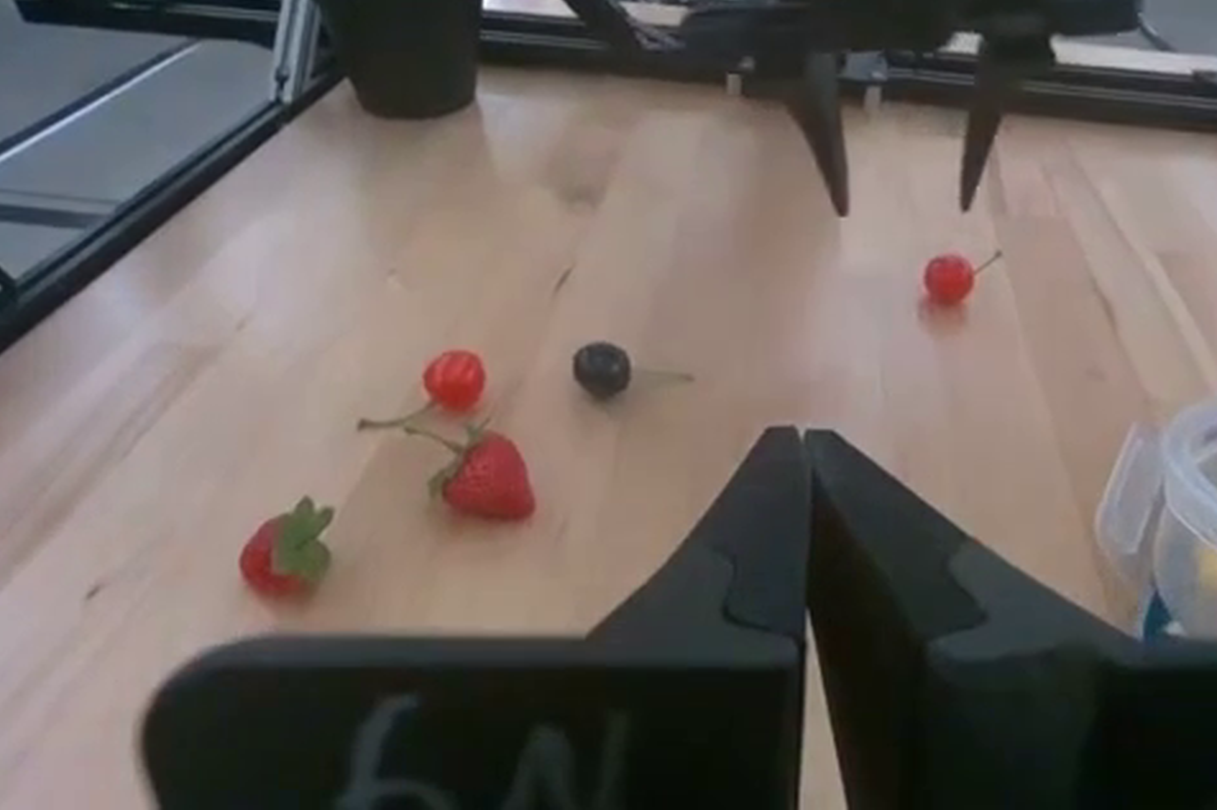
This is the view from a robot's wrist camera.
Would pulling the produce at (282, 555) to the left bring it closer to the centre of the photo?
no
Going by the picture, should the produce be shifted right or left to make it less off-centre?
right
